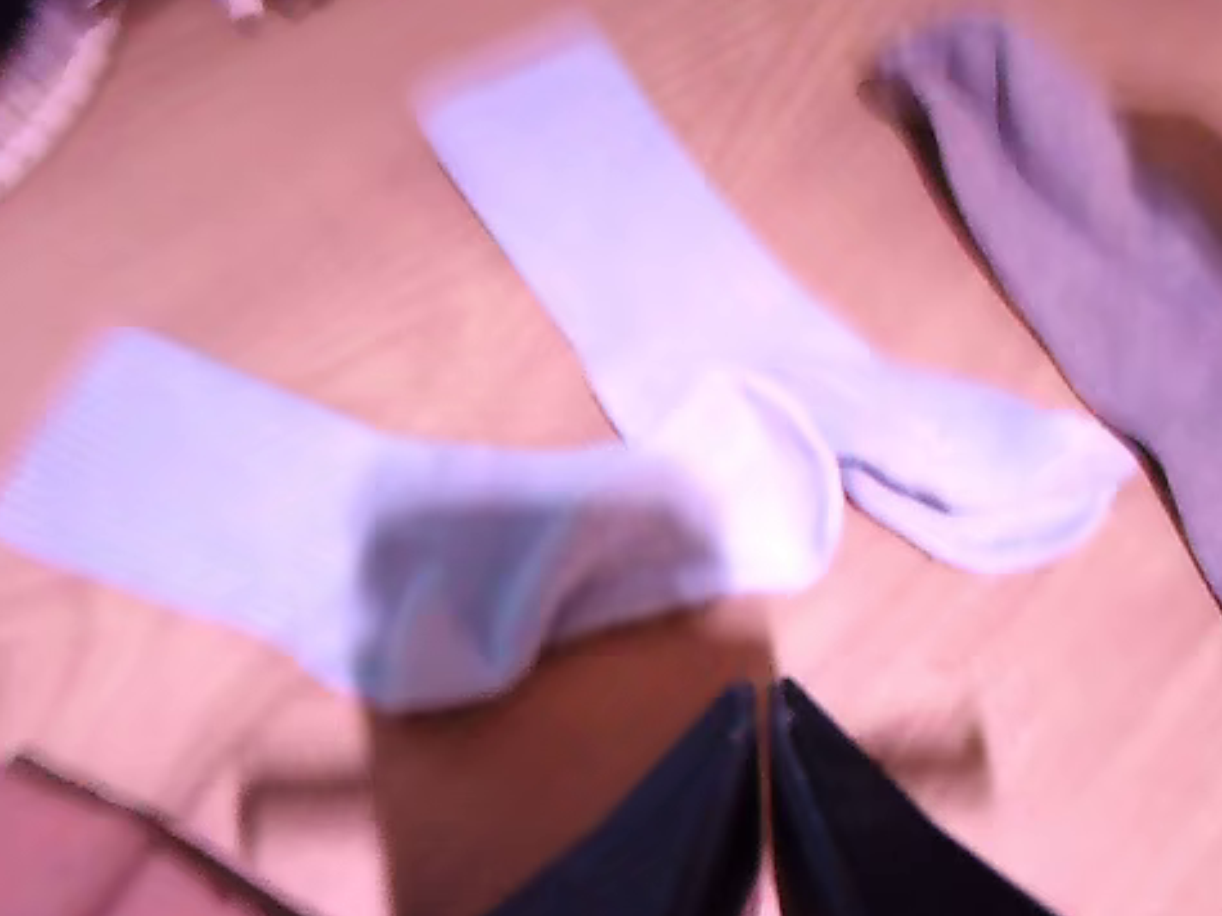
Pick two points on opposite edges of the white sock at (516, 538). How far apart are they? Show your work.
True size ~ 23.1 cm
Opposite edges: (0, 500), (826, 561)
Apparent size = sqrt((826 - 0)**2 + (561 - 500)**2) = 828 px
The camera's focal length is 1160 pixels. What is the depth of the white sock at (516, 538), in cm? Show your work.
Distance = focal length * true size / apparent size = 1160 * 23.1 / 828 = 32.4 cm
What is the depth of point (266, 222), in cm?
37.3
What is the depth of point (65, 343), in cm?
35.4
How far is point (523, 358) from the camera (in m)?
0.359
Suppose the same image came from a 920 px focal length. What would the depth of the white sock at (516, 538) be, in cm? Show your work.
Distance = focal length * true size / apparent size = 920 * 23.1 / 828 = 25.7 cm
